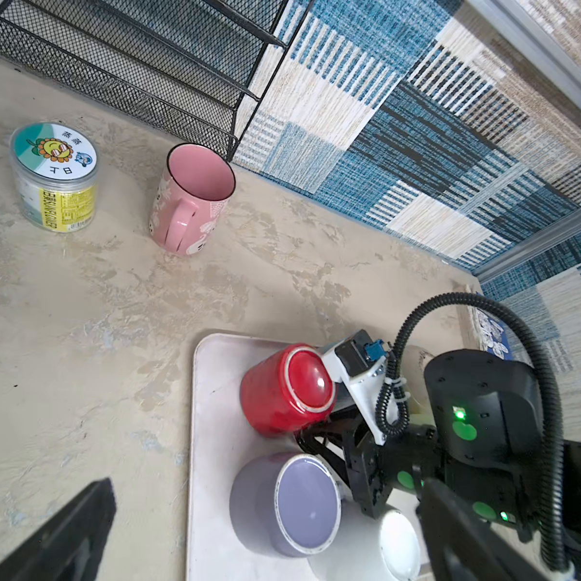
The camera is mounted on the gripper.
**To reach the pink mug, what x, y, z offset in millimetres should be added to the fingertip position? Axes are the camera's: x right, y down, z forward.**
-91, -177, 354

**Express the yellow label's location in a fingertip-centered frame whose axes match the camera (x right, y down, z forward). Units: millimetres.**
-225, -127, 276

